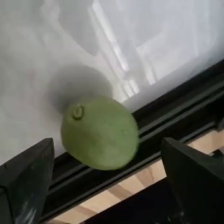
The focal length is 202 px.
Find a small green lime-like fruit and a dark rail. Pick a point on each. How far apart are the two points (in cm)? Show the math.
Small green lime-like fruit: at (99, 132), depth: about 12.1 cm
Dark rail: at (180, 103), depth: about 18.6 cm
Gap in the image plane: about 8.1 cm
Depth gap = 18.6 - 12.1 = 6.5 cm
Distance = sqrt(gap in the image plane^2 + depth gap^2) = sqrt(8.1^2 + 6.5^2) = 10.4 cm
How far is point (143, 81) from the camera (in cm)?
16.5
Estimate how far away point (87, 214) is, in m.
0.310
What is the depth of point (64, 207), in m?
0.235
